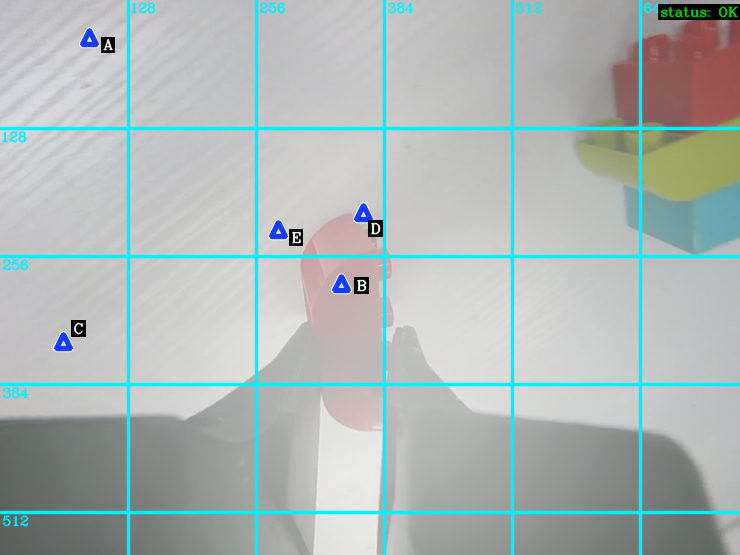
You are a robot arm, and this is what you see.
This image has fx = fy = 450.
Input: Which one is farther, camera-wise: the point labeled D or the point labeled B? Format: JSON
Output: {"result": "point labeled D"}
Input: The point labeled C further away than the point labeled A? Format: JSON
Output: {"result": true}
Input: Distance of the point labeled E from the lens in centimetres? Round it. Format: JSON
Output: {"result_cm": 14}
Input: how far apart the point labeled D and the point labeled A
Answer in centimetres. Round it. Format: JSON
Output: {"result_cm": 9}
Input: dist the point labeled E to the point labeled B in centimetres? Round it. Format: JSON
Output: {"result_cm": 3}
